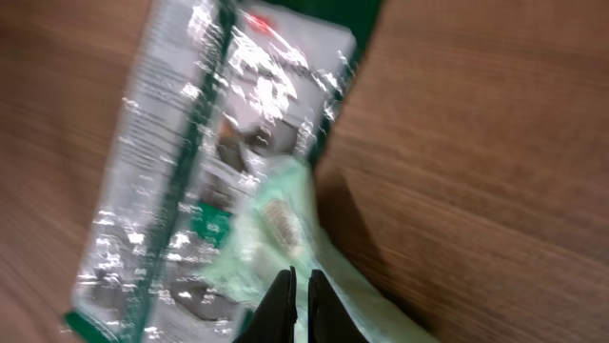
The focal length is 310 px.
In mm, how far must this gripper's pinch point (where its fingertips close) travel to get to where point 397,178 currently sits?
78

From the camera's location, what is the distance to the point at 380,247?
0.503 ft

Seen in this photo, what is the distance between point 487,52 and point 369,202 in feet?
0.277

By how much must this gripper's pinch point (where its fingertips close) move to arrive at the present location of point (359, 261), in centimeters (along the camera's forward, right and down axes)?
(6.3, 3.0, 1.2)

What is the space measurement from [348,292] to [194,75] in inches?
6.12

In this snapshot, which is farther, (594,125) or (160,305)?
(160,305)

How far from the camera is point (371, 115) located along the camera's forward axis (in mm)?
153

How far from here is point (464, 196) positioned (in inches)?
5.43

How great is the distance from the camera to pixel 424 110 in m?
0.143

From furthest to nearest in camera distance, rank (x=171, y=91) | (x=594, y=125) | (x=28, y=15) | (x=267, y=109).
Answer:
(x=28, y=15)
(x=171, y=91)
(x=267, y=109)
(x=594, y=125)

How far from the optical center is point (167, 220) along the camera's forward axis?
20.4 centimetres

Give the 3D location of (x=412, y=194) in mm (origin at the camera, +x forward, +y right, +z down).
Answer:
(147, 53, 11)

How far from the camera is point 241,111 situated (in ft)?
0.594

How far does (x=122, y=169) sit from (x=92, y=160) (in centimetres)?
3.5

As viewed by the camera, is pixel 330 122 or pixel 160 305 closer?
pixel 330 122

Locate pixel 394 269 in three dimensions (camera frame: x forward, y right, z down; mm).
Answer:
(151, 46, 48)

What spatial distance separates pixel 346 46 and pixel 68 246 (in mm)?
271

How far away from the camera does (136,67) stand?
21.6 cm

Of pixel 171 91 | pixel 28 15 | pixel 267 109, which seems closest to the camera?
pixel 267 109

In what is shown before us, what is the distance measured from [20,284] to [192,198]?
232 millimetres

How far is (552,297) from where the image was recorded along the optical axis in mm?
126

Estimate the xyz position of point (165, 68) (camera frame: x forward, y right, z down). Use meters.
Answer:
(0.203, -0.090, -0.068)

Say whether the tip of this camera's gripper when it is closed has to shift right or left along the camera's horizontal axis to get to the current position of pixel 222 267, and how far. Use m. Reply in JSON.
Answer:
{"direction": "left", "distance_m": 0.046}

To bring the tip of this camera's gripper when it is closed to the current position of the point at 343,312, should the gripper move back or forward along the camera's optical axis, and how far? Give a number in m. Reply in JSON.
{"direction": "back", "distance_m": 0.028}

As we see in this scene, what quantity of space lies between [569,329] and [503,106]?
3.74 inches

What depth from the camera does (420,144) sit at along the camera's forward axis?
14.4 cm
